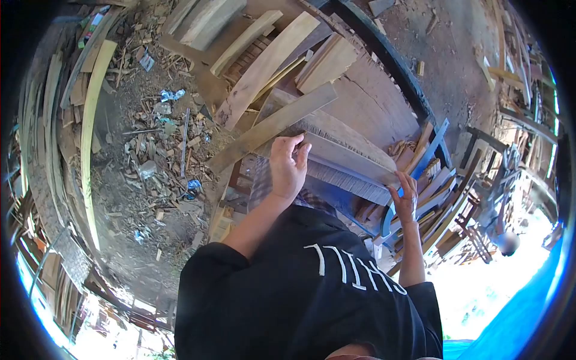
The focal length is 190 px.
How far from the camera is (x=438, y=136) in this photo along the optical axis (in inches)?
19.91

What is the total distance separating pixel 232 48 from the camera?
32.0 centimetres

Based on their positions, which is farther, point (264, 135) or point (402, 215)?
point (402, 215)

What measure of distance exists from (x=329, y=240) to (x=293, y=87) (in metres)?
0.351

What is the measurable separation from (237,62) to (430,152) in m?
0.661

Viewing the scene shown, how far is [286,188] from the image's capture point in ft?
1.136

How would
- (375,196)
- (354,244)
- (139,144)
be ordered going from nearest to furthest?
(354,244)
(375,196)
(139,144)

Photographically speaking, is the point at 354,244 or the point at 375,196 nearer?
the point at 354,244

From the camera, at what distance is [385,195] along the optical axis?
1.641 feet

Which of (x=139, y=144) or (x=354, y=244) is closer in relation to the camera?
(x=354, y=244)

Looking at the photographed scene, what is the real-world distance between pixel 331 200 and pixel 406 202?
9.65 inches

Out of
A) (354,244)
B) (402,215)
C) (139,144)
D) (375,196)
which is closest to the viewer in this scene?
(354,244)

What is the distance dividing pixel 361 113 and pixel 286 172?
0.293m

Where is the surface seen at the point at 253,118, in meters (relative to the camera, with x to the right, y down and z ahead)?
(-0.086, -0.152, 0.431)

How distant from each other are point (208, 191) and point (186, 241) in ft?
2.519

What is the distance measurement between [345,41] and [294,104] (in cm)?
23.4

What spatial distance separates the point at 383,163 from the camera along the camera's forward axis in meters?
0.462

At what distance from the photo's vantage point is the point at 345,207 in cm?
61.0

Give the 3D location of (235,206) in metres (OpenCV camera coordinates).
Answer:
(-0.239, 0.116, 0.817)

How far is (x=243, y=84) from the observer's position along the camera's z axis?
31.9 cm

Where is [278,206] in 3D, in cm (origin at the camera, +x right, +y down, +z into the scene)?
(-1.8, 4.8, 34.8)

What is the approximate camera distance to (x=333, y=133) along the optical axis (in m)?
0.400

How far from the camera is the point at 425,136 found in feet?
1.648
